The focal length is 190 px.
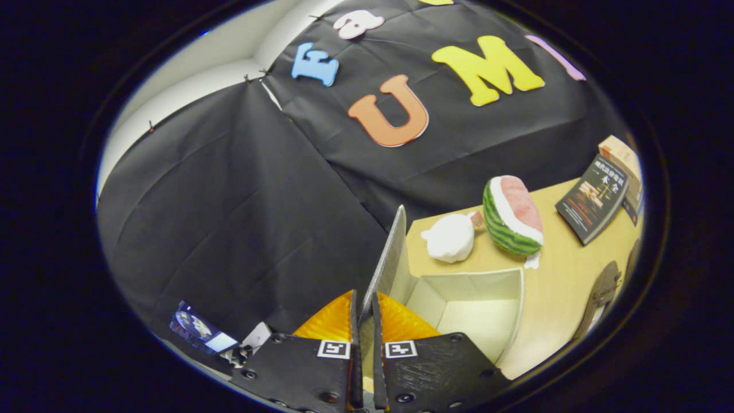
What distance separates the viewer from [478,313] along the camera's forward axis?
0.290 metres

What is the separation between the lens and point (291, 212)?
32.62 inches

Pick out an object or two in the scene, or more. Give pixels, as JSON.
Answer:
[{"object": "tan table", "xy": [565, 298]}]

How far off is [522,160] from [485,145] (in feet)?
0.550

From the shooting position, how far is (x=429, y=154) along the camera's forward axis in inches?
27.84

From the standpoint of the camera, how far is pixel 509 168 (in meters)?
0.554

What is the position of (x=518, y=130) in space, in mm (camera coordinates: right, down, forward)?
(527, -328, 443)

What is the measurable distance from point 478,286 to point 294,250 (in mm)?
786

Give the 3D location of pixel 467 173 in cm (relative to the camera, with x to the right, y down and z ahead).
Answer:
(38.4, -16.8, 66.9)

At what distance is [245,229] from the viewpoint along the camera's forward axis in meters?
0.704

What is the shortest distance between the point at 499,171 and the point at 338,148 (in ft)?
2.530

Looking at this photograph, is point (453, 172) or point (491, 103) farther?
point (453, 172)

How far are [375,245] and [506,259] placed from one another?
0.742m

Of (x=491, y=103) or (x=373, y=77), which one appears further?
(x=373, y=77)

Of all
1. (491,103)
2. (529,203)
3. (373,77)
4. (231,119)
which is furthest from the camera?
(231,119)

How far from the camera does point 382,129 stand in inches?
29.07

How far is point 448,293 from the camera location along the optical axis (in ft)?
1.140

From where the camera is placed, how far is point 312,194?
891mm
